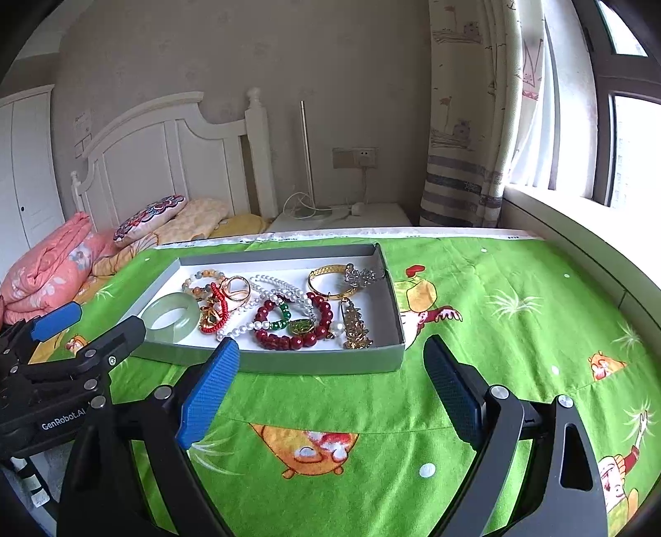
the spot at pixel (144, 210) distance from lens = 0.856 m
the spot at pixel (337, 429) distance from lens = 0.147 m
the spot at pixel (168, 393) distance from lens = 0.065 m
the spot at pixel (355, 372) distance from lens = 0.182 m
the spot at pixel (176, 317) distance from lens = 0.259 m
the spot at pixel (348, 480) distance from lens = 0.113 m
